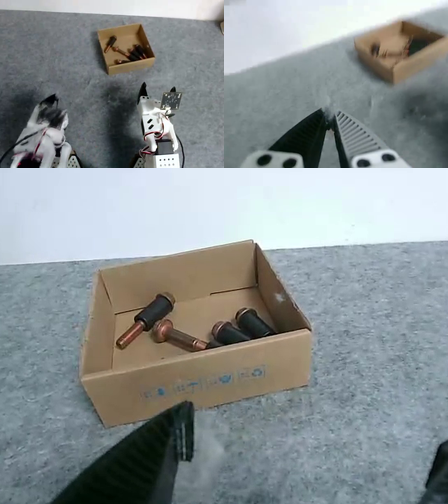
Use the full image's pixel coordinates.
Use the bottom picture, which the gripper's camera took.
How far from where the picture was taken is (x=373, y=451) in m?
0.22

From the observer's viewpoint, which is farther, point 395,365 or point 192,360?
point 395,365

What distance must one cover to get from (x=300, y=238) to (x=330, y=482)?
30.6 cm

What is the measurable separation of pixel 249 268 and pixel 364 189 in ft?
0.52

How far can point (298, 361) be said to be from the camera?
0.25m

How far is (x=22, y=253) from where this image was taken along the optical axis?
18.90 inches

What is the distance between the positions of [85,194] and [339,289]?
0.30 metres

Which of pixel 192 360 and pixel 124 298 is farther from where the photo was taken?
pixel 124 298

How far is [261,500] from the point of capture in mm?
205

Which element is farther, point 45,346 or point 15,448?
point 45,346

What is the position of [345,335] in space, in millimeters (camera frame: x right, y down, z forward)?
(102, -1, 310)

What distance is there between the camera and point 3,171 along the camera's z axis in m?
0.41

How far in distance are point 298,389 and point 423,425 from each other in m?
0.08

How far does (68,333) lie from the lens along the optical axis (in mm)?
354

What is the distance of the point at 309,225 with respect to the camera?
1.412ft

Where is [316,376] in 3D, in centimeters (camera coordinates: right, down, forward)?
(6.9, 3.1, 27.6)

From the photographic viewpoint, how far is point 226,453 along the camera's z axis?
0.23 meters
